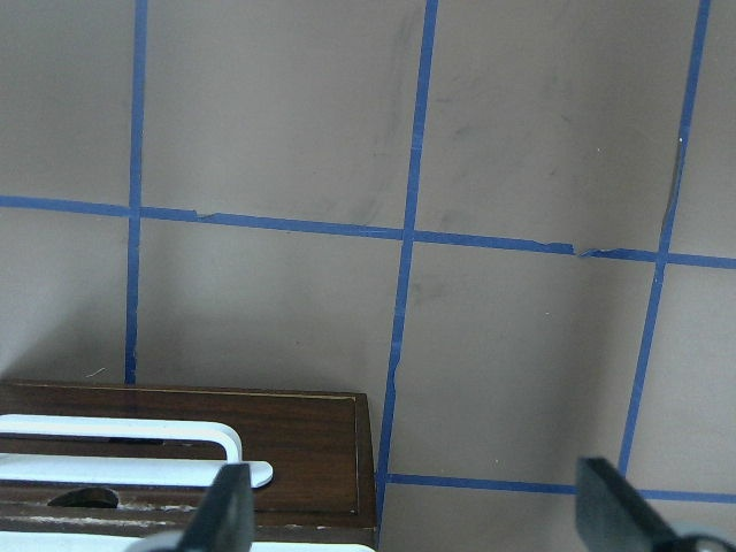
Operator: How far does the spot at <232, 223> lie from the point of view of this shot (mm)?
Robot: 475 millimetres or so.
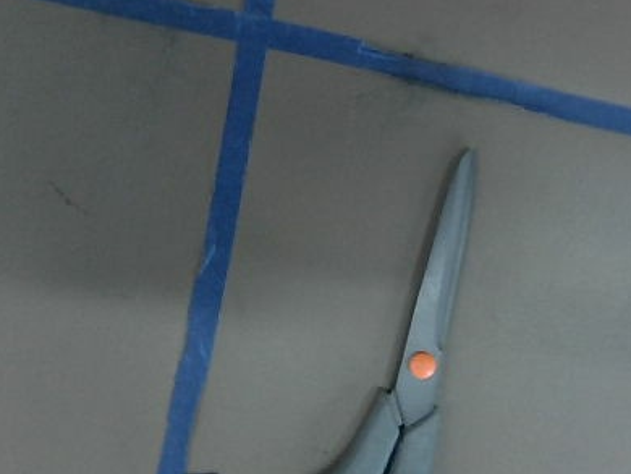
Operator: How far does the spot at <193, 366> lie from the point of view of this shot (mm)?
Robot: 279 millimetres or so.
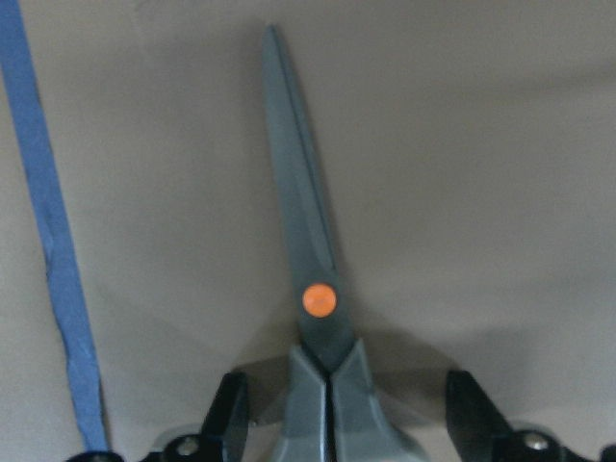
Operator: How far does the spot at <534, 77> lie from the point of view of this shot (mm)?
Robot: 131 millimetres or so.
